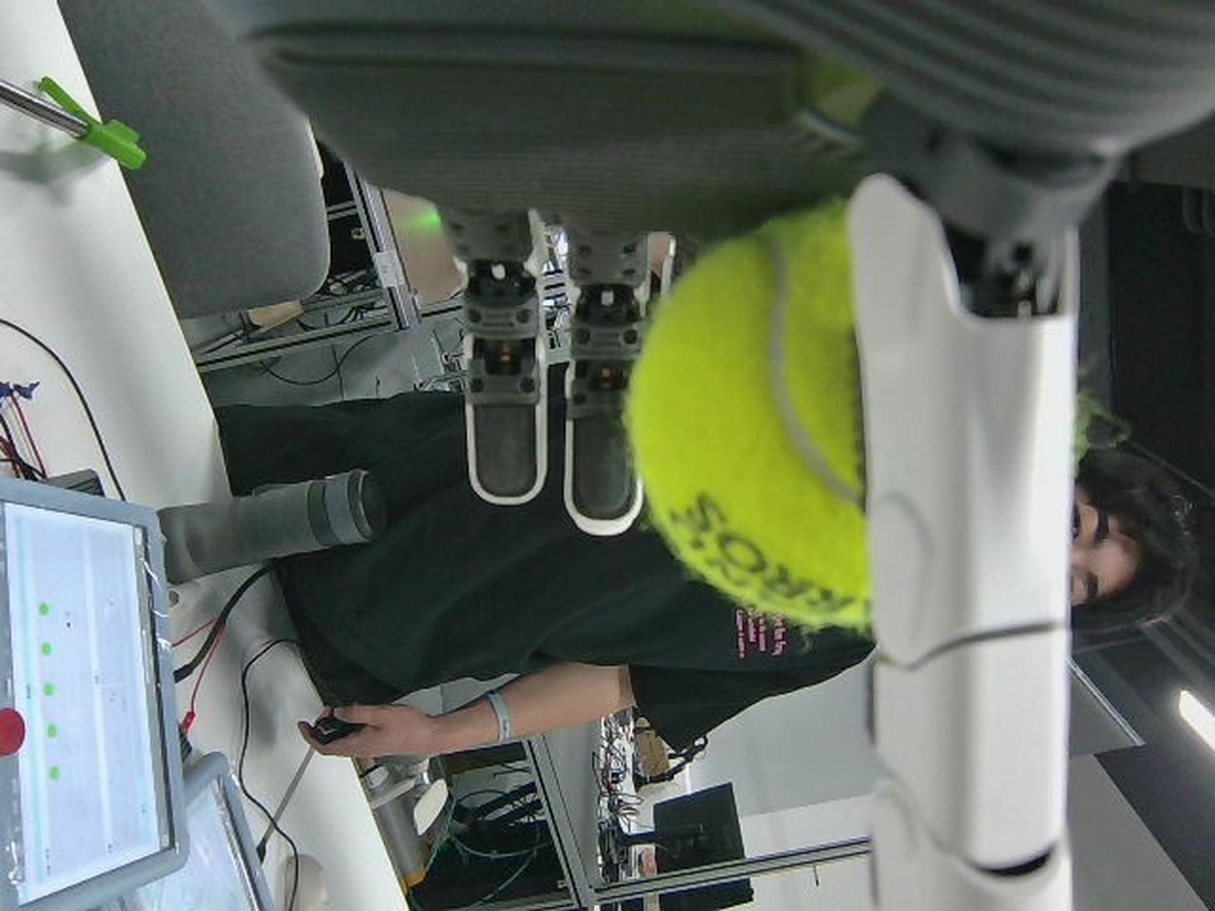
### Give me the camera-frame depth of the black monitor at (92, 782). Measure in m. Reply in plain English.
Close to 0.629 m.

